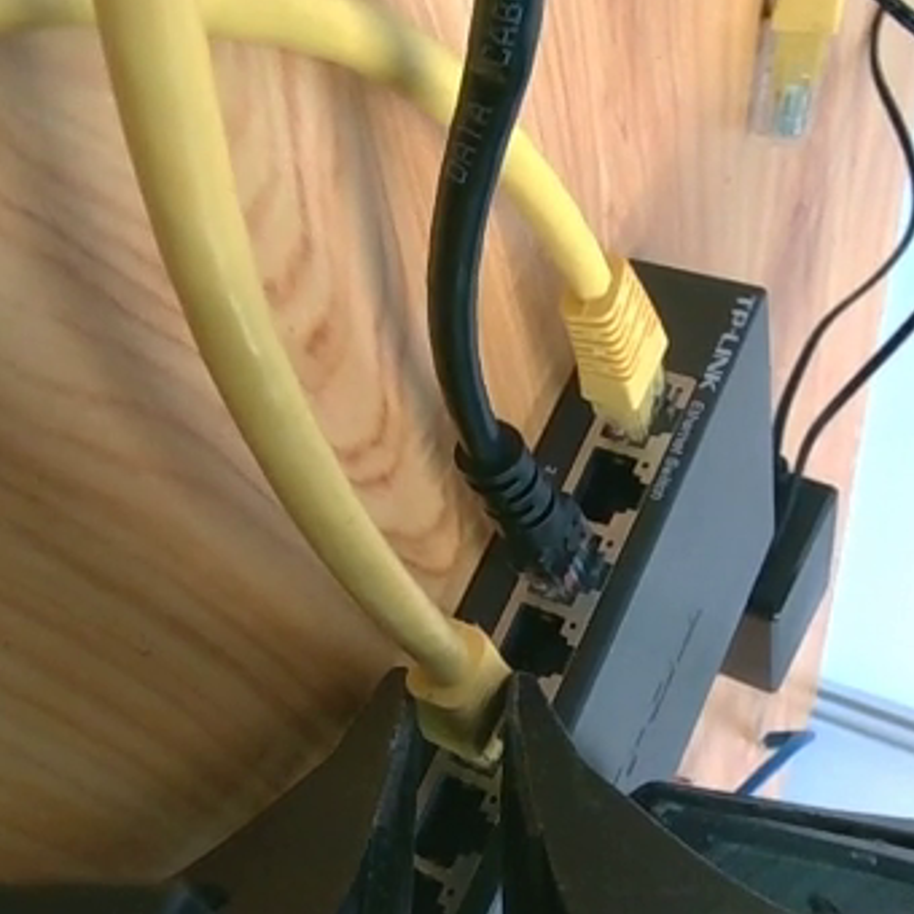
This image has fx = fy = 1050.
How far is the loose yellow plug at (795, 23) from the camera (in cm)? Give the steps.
Actual size ≈ 1.5 cm
Endpoints: (763, 18), (838, 30)
Apparent size = √((838 − 763)² + (30 − 18)²) = 76 px
Distance = focal length × actual size / apparent size = 1050 × 1.5 / 76 = 20.7 cm
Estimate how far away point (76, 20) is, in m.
0.074
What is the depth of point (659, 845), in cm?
9.0
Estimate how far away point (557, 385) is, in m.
0.173
